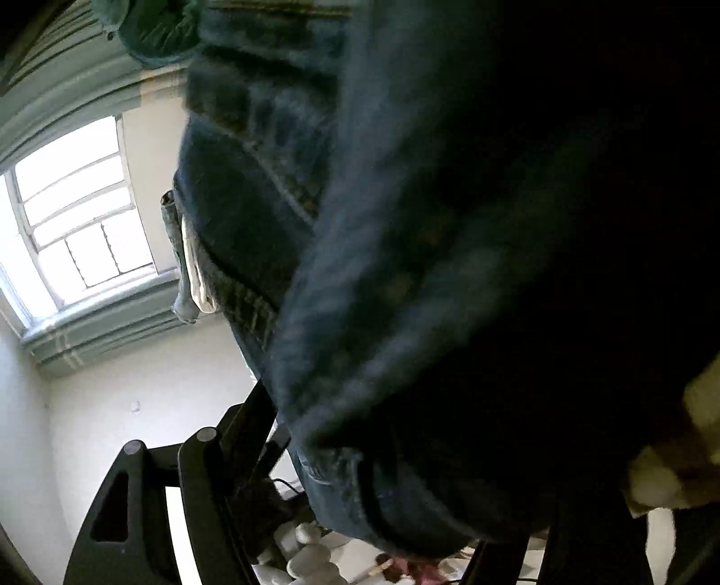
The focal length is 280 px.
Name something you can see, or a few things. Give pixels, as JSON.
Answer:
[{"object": "bright window", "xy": [77, 216]}, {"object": "denim", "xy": [360, 270]}]

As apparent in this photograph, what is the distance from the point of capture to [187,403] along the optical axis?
241.6 centimetres
